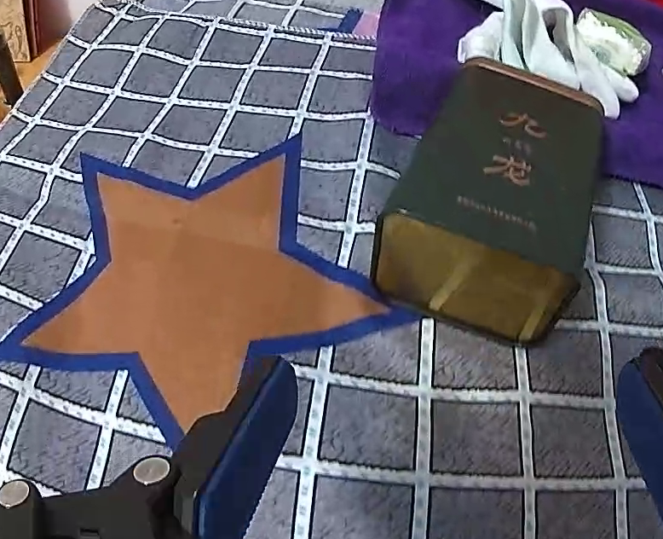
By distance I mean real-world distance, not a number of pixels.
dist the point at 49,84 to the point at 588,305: 35.9 centimeters.
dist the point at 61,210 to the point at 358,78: 19.6 centimeters.
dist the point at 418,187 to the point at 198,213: 11.9 centimeters.
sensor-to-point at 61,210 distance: 25.4 centimeters.
